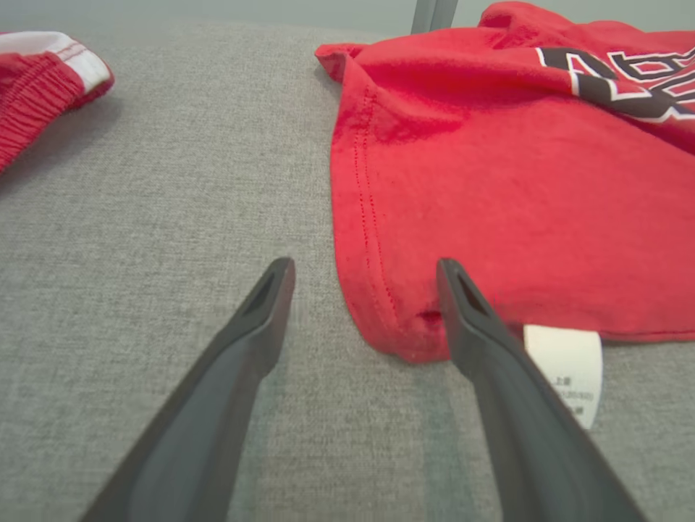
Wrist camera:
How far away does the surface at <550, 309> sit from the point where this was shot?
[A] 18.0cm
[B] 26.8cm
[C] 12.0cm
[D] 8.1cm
C
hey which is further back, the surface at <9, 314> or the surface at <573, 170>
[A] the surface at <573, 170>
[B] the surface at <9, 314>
A
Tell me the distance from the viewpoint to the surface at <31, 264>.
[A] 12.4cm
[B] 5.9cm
A
